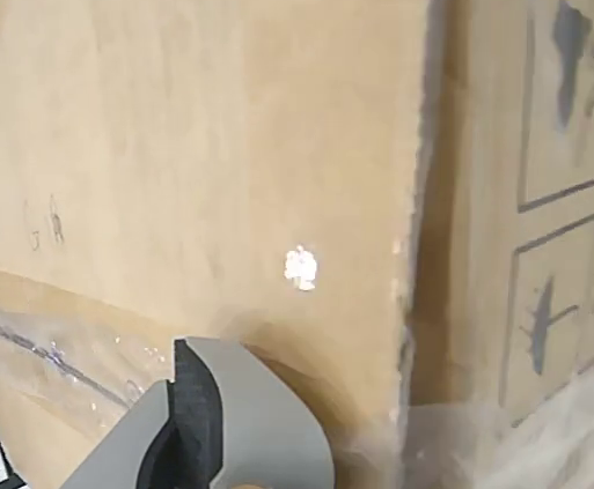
please estimate depth for the wrinkled tape near 28,345
I need it in centimeters. That's 21.9 cm.
Is the box near 227,146 more distant from the camera than 5 cm? (yes/no) yes
Depth reading at the spot at pixel 534,217 in centimeters? Roughly 10.8 cm from the viewpoint.
How long would a straight line from the wrinkled tape near 28,345 to the spot at pixel 329,369 be in centimeters? Just about 16.5 cm.
